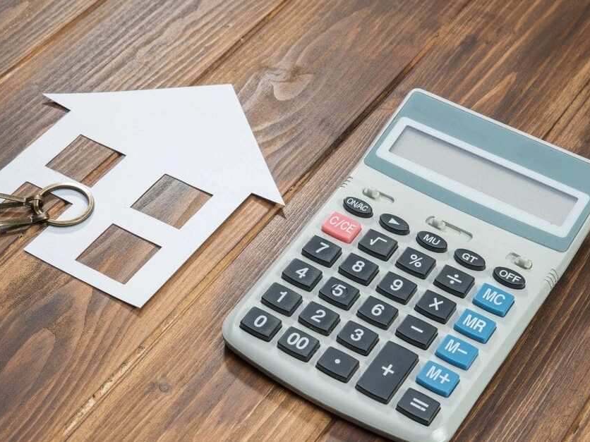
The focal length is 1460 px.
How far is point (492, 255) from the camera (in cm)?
58.8
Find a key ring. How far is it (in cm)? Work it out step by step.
Position in the image: (58, 187)
Edges: (27, 201), (93, 202)
Size in the image = √((93 - 27)² + (202 - 201)²) = 66 px
True size ≈ 2.8 cm
Depth = focal length · true size / size in the image = 1460 · 2.8 / 66 = 61.9 cm
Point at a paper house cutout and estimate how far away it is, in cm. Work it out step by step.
Position in the image: (149, 154)
Edges: (27, 247), (253, 135)
Size in the image = √((253 - 27)² + (247 - 135)²) = 252 px
True size ≈ 11.0 cm
Depth = focal length · true size / size in the image = 1460 · 11.0 / 252 = 63.7 cm
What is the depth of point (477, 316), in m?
0.57
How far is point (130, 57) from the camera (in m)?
0.69
